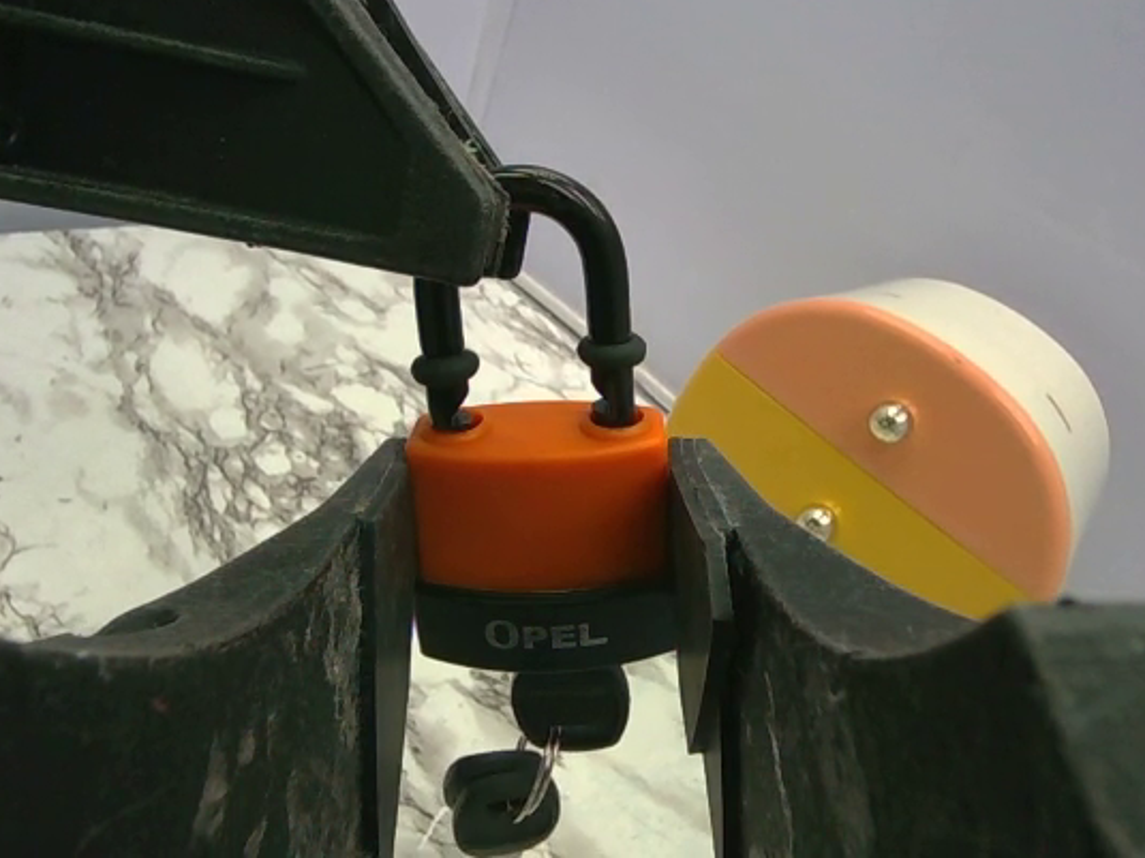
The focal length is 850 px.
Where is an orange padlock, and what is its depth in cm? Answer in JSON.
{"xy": [540, 495], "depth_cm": 13.1}
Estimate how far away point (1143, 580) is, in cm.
58.2
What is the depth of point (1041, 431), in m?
0.407
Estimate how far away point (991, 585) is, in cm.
41.9
